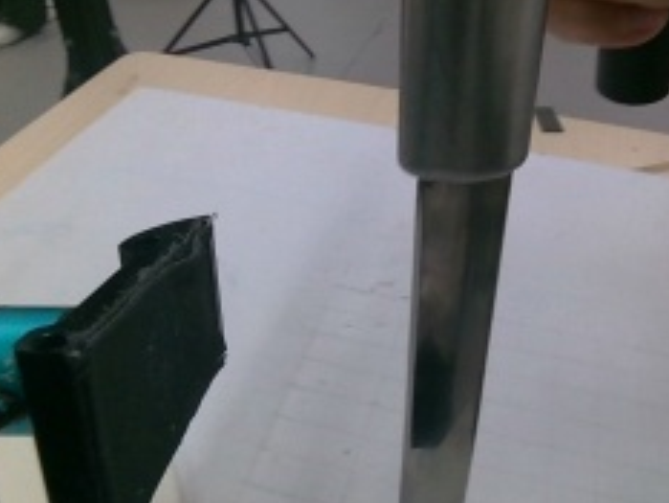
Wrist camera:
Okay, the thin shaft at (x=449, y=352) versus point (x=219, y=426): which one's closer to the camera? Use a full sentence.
Of the thin shaft at (x=449, y=352) and point (x=219, y=426), the shallower in depth is the thin shaft at (x=449, y=352).

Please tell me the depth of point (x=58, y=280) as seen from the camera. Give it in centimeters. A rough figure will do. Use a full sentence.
In camera coordinates, point (x=58, y=280) has a depth of 42 cm.

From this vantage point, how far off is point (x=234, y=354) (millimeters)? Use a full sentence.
Measured from the camera, point (x=234, y=354) is 370 mm away.

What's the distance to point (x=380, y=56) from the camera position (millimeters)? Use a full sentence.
Along the camera's viewing axis, point (x=380, y=56) is 2097 mm out.

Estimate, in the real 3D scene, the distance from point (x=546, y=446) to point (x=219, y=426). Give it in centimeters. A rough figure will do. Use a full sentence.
The actual distance between point (x=546, y=446) and point (x=219, y=426) is close to 17 cm.

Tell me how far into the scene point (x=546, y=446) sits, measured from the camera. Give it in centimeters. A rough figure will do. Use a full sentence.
Along the camera's viewing axis, point (x=546, y=446) is 32 cm out.

